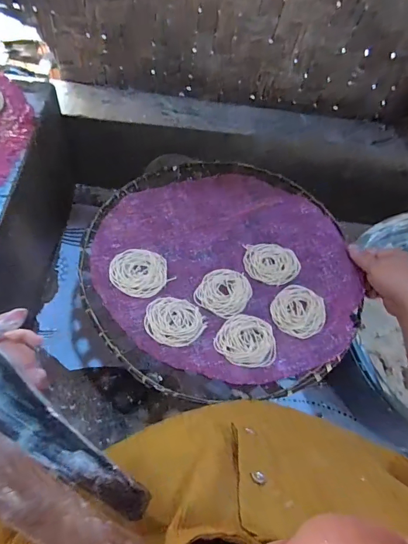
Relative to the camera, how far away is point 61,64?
0.848 metres

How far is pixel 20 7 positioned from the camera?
75.6 centimetres

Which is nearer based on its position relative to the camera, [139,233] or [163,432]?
[163,432]

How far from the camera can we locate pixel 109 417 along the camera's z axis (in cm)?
60.5

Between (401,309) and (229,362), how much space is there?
0.221 metres

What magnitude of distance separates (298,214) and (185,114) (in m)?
0.422

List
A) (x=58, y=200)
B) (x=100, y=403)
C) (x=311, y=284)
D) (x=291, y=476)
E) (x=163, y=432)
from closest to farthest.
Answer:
(x=291, y=476), (x=163, y=432), (x=311, y=284), (x=100, y=403), (x=58, y=200)

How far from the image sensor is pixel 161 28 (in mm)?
768

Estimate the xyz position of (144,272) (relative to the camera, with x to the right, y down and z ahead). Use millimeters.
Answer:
(-85, 3, 518)

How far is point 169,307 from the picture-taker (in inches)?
19.46

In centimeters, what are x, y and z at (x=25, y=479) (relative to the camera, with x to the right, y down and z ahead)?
(-8.2, 9.6, 15.6)

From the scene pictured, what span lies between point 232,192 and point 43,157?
0.398m

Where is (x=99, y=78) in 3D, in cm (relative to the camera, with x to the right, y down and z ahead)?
(-24.2, -43.0, 86.0)

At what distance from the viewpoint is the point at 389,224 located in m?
0.677

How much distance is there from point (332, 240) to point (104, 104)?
562mm

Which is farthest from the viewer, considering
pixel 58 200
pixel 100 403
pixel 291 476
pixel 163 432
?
pixel 58 200

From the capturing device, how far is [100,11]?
746mm

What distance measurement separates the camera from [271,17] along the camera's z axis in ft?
2.459

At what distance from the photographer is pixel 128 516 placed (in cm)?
22.1

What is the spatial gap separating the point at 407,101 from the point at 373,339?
0.534 meters

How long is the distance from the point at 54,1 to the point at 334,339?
796mm

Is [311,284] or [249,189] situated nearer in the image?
[311,284]
